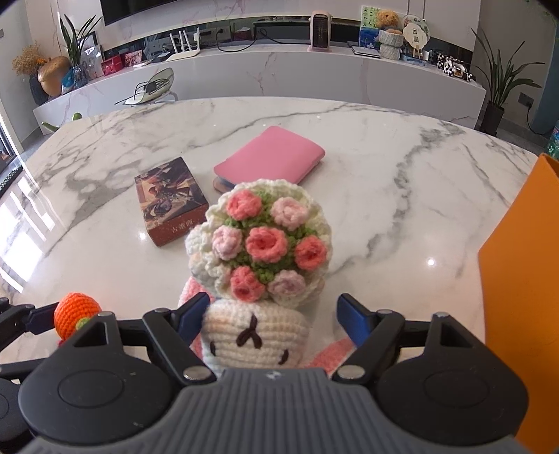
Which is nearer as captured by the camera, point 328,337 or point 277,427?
point 277,427

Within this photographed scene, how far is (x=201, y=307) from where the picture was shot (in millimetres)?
114

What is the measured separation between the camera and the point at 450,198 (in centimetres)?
24.1

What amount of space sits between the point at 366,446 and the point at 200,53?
166.4cm

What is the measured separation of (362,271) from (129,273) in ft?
0.626

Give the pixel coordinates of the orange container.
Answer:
[521,279]

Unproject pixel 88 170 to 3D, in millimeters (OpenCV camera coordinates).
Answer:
(-276, -96, 308)

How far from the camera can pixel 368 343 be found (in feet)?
0.234

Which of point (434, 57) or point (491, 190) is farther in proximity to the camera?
point (434, 57)

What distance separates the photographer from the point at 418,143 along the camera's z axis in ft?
1.015

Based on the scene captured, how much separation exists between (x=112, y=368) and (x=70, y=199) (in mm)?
331

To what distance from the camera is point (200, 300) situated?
115 millimetres

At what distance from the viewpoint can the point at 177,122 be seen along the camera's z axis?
0.371 metres

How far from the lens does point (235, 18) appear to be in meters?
1.159

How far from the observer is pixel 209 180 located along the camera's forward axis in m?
0.269

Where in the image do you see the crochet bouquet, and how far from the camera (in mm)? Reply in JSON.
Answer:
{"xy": [266, 244], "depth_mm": 105}

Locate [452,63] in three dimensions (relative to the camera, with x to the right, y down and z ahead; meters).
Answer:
(1.033, -0.998, 1.004)

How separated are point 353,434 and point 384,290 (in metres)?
0.158

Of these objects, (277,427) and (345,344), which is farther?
(345,344)
